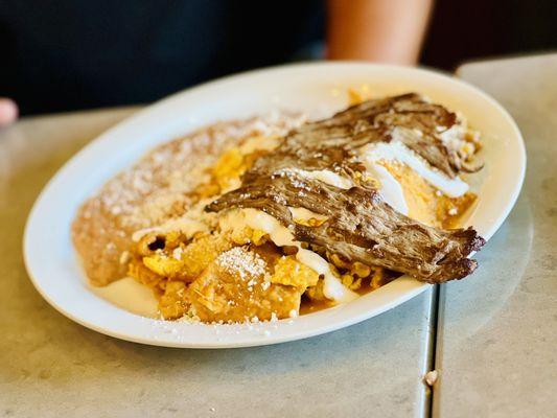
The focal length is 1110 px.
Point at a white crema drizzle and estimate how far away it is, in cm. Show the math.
Position in the image: (288, 239)
Edge pixels: (233, 210), (356, 297)
Size in pixels = √((356 − 233)² + (297 − 210)²) = 151 px
Real size ≈ 8.0 cm
Distance from the camera = focal length × real size ÷ size in pixels = 1110 × 8.0 ÷ 151 = 58.8 cm
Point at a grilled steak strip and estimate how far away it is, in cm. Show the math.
Position in the image: (361, 227)
Edge pixels: (223, 195), (476, 264)
Size in pixels = √((476 − 223)² + (264 − 195)²) = 262 px
Real size ≈ 13.6 cm
Distance from the camera = focal length × real size ÷ size in pixels = 1110 × 13.6 ÷ 262 = 57.6 cm
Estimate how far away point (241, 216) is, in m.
0.605
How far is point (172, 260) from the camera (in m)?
0.616
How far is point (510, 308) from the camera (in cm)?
56.9
